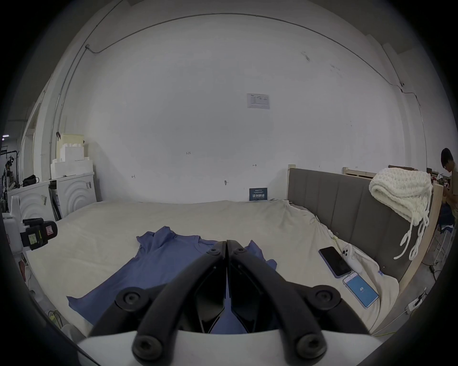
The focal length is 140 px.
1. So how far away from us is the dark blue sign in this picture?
127.9 cm
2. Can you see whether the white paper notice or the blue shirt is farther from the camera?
The white paper notice
